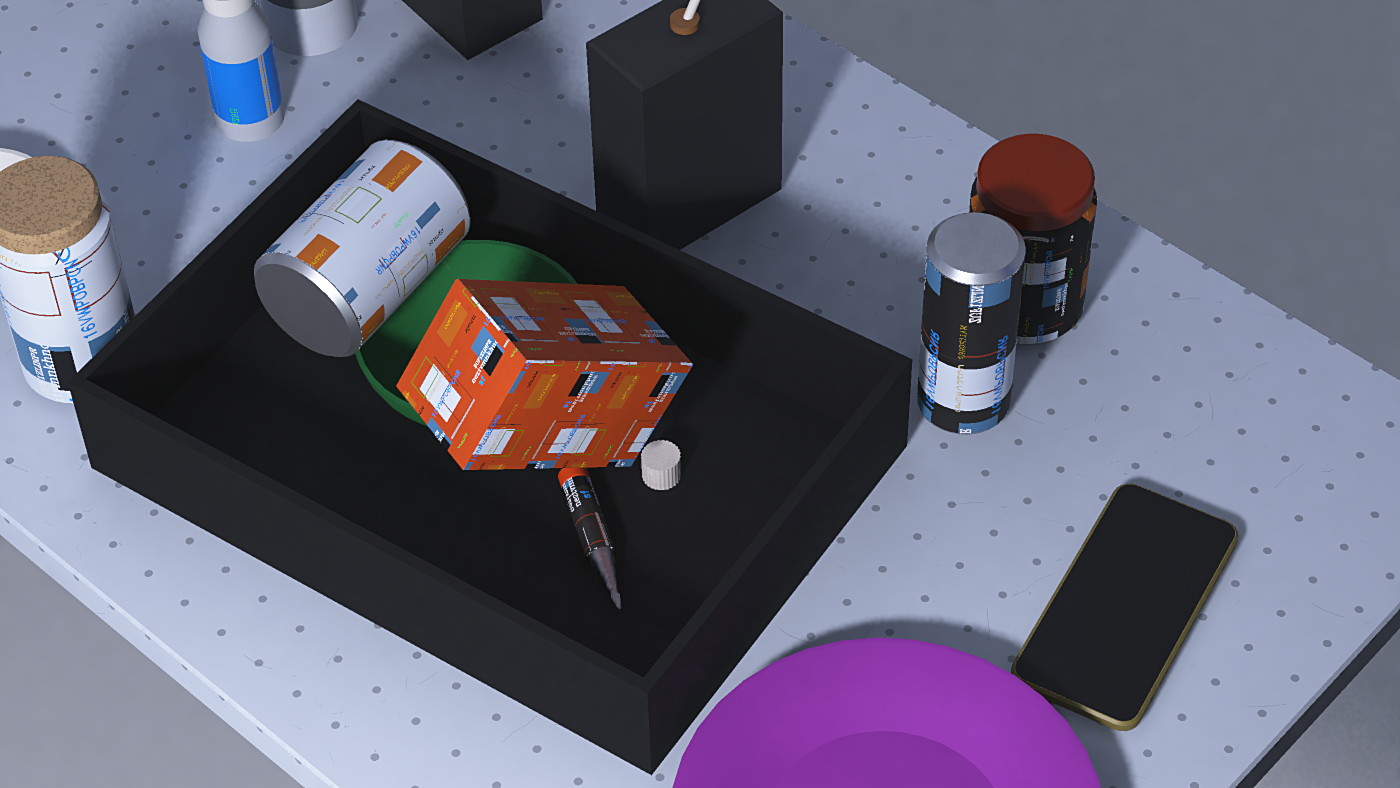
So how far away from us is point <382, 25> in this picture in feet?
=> I'd say 6.2 feet.
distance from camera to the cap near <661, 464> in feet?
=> About 5.3 feet.
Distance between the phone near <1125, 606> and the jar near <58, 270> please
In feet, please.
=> Just about 2.0 feet.
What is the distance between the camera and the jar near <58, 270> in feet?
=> Around 5.2 feet.
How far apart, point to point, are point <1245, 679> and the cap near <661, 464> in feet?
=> The distance is about 1.1 feet.
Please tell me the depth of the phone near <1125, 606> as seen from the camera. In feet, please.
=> Around 5.2 feet.
